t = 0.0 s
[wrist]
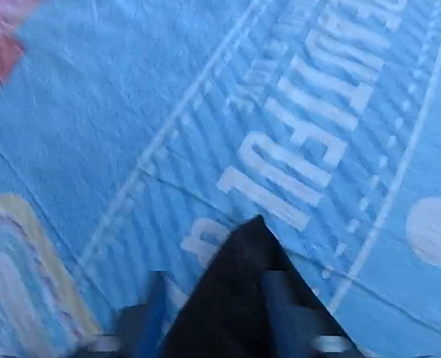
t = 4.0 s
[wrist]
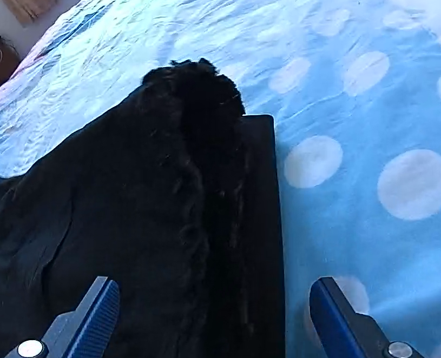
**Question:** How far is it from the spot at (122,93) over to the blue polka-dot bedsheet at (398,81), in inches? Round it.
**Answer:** 11

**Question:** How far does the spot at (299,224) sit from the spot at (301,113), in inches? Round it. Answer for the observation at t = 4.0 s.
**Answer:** 3

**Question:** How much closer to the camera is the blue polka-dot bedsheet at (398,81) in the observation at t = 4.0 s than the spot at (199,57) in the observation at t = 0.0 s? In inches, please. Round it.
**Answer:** 2

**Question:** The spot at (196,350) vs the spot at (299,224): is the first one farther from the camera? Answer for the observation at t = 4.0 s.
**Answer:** No

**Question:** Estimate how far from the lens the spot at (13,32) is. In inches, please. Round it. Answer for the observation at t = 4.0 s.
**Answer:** 83

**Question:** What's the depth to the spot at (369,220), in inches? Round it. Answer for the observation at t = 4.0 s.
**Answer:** 5

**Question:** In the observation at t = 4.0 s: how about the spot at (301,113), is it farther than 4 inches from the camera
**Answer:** Yes

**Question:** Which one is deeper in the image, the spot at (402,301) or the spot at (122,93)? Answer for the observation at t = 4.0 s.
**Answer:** spot at (122,93)

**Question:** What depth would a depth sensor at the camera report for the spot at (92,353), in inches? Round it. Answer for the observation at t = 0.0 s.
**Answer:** 3

